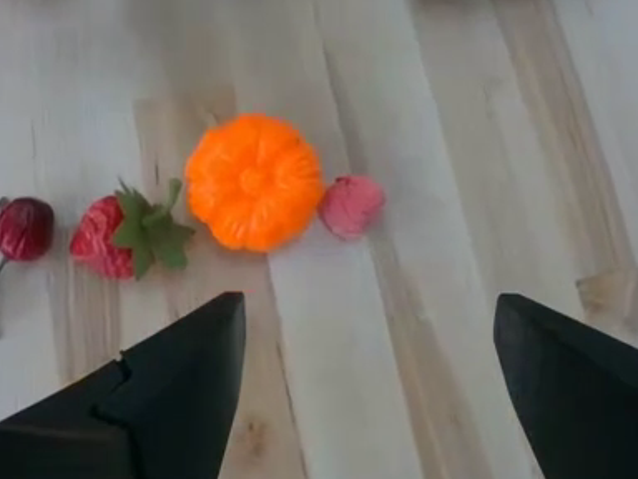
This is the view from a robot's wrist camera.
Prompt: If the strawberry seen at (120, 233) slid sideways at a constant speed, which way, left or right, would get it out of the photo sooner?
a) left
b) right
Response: a

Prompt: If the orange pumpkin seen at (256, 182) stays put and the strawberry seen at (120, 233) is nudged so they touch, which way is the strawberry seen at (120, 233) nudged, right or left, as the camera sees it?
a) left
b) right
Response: b

